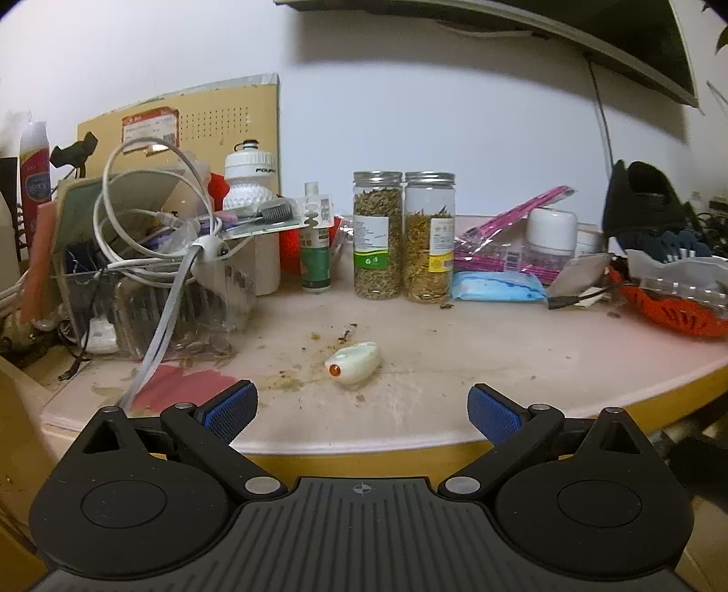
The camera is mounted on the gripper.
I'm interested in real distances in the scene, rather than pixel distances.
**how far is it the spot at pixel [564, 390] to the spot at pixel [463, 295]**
20.0 centimeters

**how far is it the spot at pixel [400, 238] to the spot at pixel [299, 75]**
34.7 centimeters

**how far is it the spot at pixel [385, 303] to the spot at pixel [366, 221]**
9.7 centimeters

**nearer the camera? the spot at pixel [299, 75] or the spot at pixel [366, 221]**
the spot at pixel [366, 221]

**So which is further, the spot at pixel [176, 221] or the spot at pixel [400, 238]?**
the spot at pixel [400, 238]

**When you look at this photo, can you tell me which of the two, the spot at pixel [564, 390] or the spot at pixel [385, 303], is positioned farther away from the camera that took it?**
the spot at pixel [385, 303]

